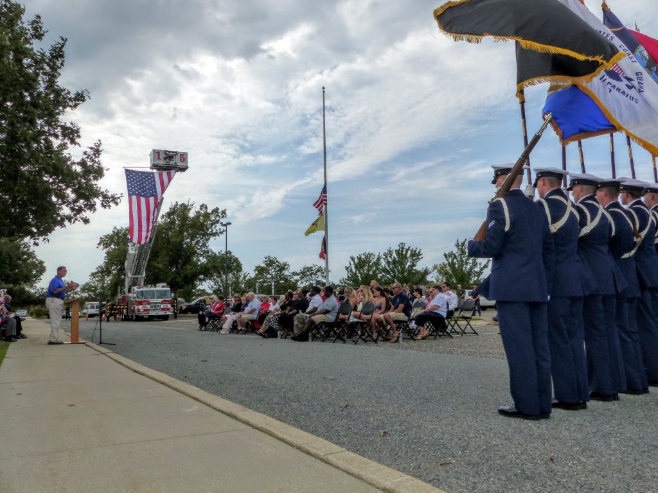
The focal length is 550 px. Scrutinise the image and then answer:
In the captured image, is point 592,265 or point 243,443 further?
point 592,265

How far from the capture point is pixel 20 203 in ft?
52.7

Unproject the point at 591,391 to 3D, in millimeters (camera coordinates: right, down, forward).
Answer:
(2601, 1436, 5465)

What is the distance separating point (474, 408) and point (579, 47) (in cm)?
395

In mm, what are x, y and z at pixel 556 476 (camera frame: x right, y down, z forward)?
(1317, 1332, 3189)

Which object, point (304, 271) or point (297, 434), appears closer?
point (297, 434)

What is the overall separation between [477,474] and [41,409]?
413cm

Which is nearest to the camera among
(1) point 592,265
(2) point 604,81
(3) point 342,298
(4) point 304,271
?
(1) point 592,265

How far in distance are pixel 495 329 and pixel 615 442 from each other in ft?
47.6

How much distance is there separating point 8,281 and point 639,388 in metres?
74.6

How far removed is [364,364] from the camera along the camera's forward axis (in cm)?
852

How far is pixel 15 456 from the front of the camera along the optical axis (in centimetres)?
370

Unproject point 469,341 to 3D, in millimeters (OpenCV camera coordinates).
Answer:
(3353, 2263, 13172)

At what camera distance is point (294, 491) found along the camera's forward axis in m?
2.98

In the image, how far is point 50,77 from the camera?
15.6 metres

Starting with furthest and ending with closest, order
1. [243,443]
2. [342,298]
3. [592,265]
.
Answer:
[342,298], [592,265], [243,443]

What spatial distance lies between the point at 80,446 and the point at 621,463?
3608mm

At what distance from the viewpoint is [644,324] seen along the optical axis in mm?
6164

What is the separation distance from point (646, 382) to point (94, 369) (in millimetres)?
7234

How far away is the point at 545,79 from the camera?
632 centimetres

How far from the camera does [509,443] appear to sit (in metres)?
3.89

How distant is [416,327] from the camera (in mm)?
14484

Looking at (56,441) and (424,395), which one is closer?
(56,441)
